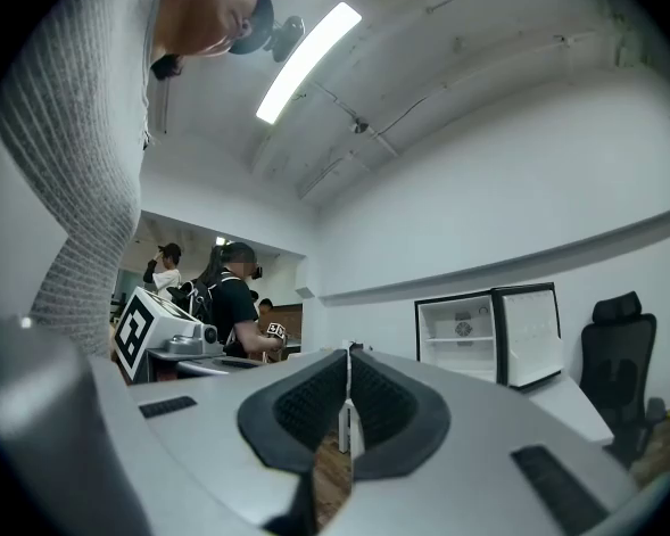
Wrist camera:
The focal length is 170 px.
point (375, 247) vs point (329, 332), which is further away point (329, 332)
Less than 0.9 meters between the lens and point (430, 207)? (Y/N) N
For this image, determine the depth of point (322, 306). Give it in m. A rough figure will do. 2.7
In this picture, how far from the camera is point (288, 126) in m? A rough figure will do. 1.8
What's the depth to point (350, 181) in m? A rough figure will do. 2.5
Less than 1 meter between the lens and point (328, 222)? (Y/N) N
